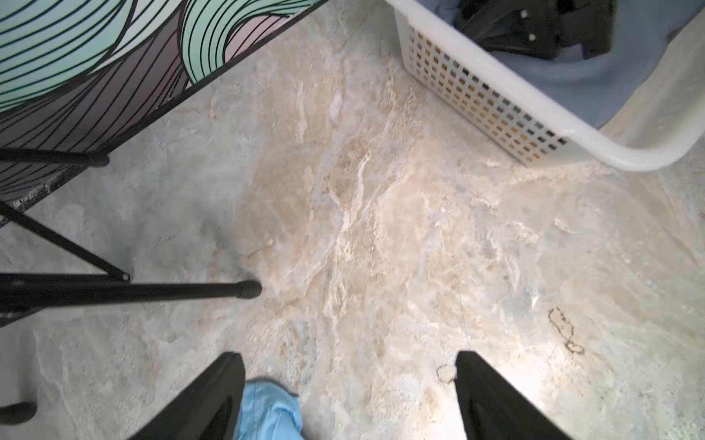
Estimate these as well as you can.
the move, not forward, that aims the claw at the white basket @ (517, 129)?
15.3 cm to the right and 5.7 cm up in the tool frame.
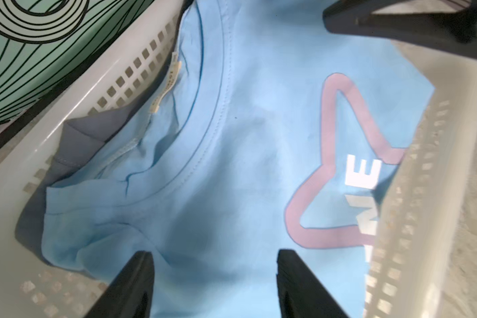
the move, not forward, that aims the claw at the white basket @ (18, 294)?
11.3 cm to the left and 4.9 cm down in the tool frame.
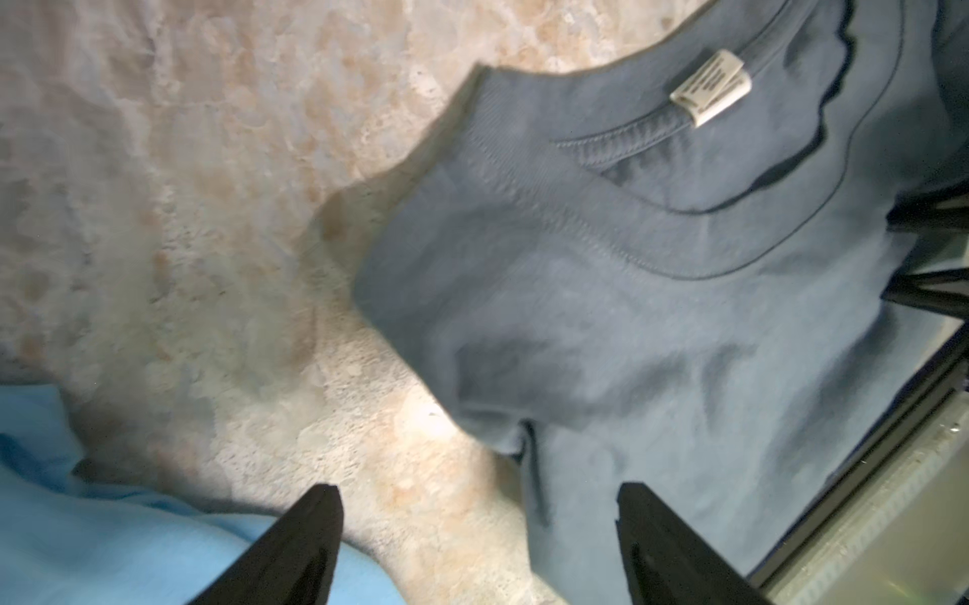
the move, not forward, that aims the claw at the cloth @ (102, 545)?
10.6 cm to the left and 1.2 cm down in the tool frame.
